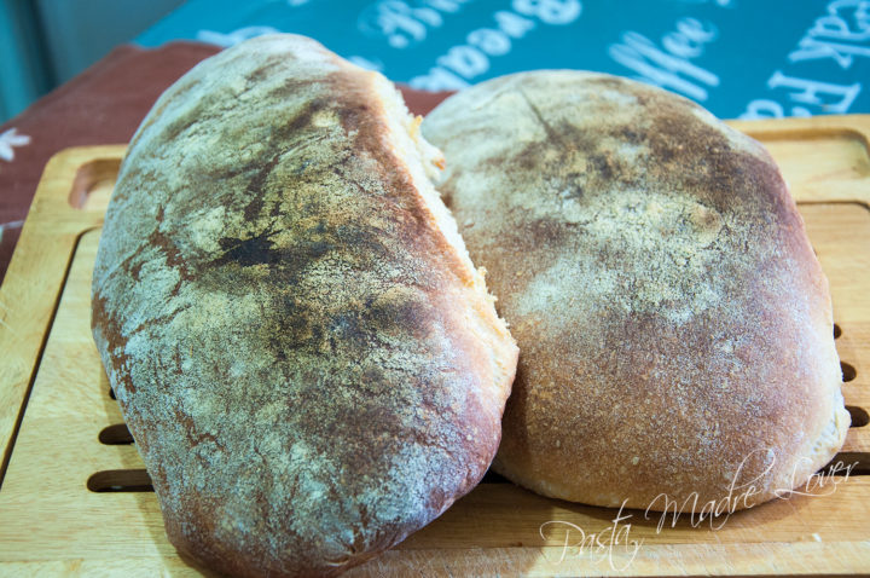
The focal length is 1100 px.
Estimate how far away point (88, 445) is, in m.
0.509
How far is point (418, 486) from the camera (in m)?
0.405
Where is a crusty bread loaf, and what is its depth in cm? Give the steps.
Pixel: (644, 293)
Opposite edges: (514, 75), (760, 500)
Apparent span = √((760 - 514)² + (500 - 75)²) = 491 px
Actual span ≈ 21.0 cm
Depth = focal length · actual span / apparent span = 1100 · 21.0 / 491 = 47.0 cm
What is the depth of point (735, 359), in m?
0.455
